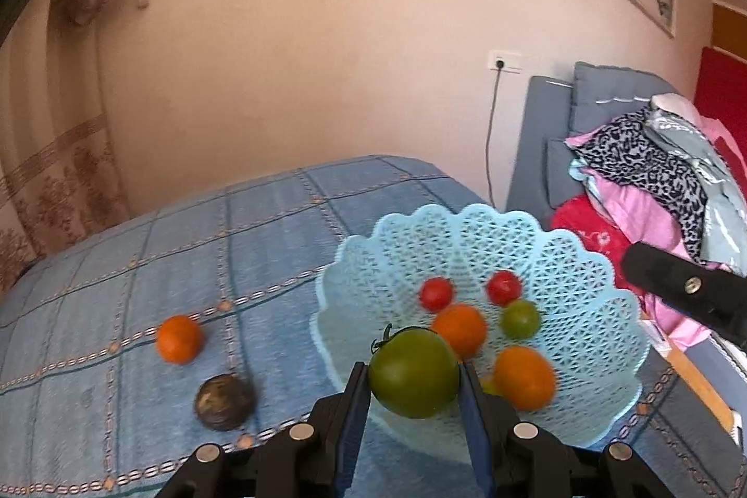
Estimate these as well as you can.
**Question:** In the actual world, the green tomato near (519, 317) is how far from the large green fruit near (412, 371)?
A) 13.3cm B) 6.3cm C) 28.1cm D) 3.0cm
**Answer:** A) 13.3cm

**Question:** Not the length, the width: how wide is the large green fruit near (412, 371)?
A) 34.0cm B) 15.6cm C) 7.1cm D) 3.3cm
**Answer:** D) 3.3cm

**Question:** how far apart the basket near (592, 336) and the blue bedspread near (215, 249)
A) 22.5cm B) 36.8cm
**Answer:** B) 36.8cm

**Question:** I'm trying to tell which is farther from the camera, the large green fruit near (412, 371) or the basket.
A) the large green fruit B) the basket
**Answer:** B) the basket

